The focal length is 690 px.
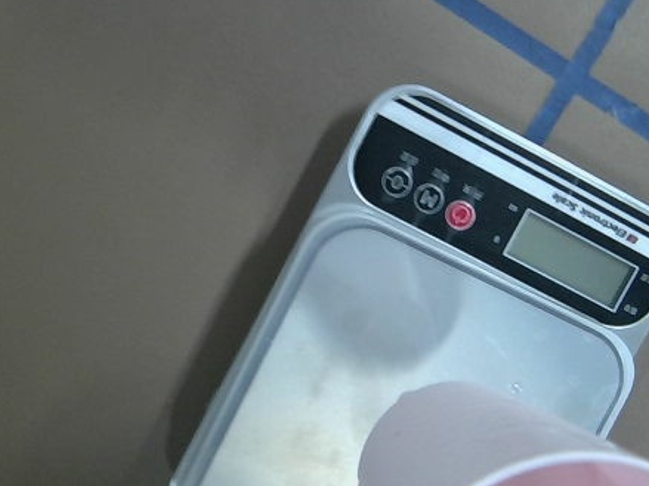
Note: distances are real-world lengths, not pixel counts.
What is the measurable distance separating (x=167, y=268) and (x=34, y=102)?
0.280 ft

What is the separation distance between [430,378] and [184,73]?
0.159 meters

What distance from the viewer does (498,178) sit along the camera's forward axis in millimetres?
277

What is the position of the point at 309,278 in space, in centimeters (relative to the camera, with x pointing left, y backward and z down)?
(0.6, -26.9, 1.4)

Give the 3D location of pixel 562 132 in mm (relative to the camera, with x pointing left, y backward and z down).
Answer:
(-102, -293, -48)

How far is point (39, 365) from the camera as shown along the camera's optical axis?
29.1 cm

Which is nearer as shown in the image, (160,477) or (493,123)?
(493,123)

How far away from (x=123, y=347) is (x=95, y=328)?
0.014m

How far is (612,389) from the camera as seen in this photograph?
28.3cm

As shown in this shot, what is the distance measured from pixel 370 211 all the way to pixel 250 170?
0.053 m

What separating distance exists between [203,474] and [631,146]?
8.89 inches

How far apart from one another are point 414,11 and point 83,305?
0.604 ft

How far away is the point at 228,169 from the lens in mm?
284

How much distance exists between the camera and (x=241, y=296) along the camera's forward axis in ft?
0.962

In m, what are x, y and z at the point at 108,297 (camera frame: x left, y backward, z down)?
(0.090, -0.289, 0.023)

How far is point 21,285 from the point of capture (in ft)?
0.935

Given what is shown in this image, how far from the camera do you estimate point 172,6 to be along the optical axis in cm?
27.2

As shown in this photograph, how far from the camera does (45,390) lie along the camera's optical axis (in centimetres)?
29.3

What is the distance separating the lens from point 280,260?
0.958 ft

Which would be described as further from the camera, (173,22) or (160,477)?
(160,477)
